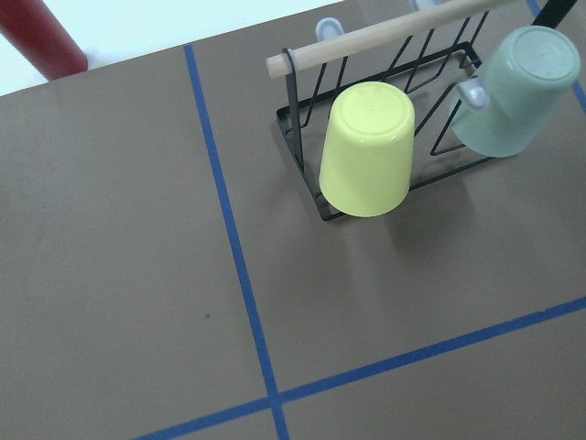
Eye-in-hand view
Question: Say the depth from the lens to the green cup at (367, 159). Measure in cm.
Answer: 29.5 cm

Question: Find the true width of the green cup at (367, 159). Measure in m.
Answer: 0.064 m

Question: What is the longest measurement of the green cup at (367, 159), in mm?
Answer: 104 mm

